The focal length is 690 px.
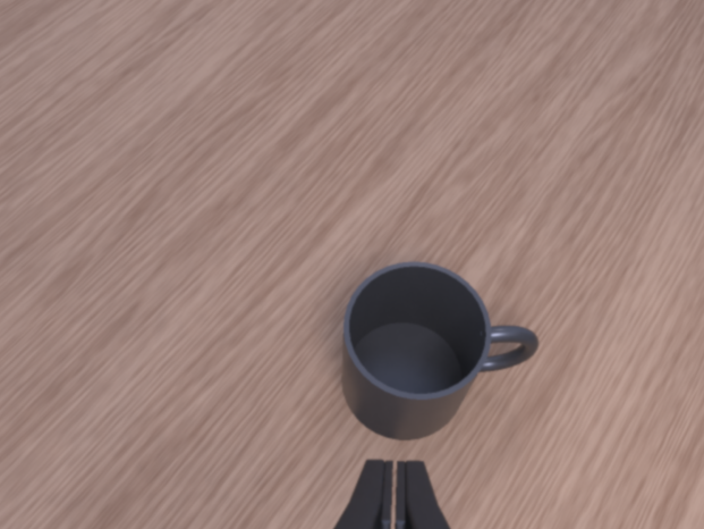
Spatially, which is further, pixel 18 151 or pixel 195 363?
pixel 18 151

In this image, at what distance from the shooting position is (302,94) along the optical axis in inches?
22.18

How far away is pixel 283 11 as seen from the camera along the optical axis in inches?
23.90

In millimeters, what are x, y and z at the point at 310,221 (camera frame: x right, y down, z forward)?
(-30, -31, 507)

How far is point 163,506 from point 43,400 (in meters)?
0.103

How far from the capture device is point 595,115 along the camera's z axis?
1.851 ft

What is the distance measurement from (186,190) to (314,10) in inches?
8.31

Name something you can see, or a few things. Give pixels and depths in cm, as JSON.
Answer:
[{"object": "mug", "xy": [418, 349], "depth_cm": 45.8}]

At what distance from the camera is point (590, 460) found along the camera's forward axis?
1.407 feet

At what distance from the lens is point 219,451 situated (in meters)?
0.428

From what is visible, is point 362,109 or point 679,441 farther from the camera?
point 362,109

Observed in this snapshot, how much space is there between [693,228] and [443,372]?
0.767 ft

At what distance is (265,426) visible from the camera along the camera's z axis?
0.435 metres

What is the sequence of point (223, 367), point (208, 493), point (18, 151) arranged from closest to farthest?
point (208, 493) < point (223, 367) < point (18, 151)

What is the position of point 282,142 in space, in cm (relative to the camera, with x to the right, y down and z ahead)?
(-5.3, -9.4, 54.0)

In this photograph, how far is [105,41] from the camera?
583mm

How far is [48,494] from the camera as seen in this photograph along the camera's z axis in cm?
41.4

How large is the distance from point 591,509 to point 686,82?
0.383 metres
